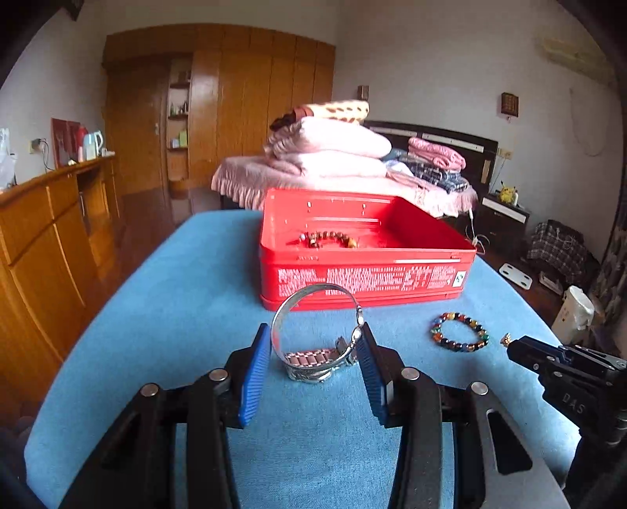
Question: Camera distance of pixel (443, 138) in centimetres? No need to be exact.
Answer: 209

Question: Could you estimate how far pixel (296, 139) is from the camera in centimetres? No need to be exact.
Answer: 109

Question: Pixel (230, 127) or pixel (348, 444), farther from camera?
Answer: pixel (230, 127)

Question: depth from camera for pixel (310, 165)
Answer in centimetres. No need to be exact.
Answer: 112

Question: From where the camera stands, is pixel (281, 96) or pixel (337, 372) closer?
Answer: pixel (337, 372)

